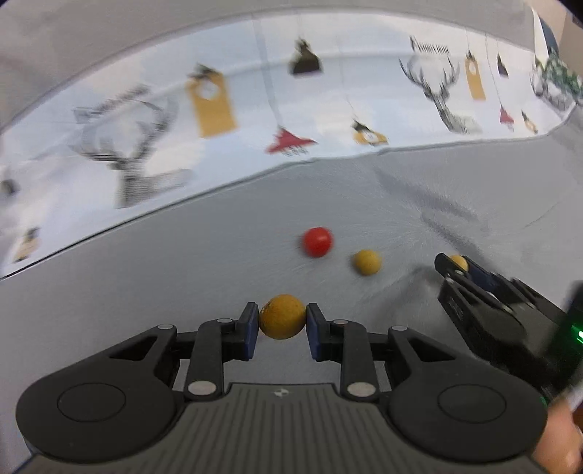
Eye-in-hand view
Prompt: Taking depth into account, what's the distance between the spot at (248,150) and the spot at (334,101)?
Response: approx. 18.0cm

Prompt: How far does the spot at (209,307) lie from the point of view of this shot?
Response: approx. 25.9cm

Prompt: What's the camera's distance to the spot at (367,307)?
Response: approx. 25.4cm

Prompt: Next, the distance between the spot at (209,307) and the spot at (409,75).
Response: approx. 53.2cm

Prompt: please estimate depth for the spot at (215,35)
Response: approx. 30.7cm

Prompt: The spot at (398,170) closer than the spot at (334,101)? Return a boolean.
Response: true

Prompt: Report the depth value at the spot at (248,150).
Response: approx. 38.9cm

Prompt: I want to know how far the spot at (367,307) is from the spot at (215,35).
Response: approx. 42.0cm

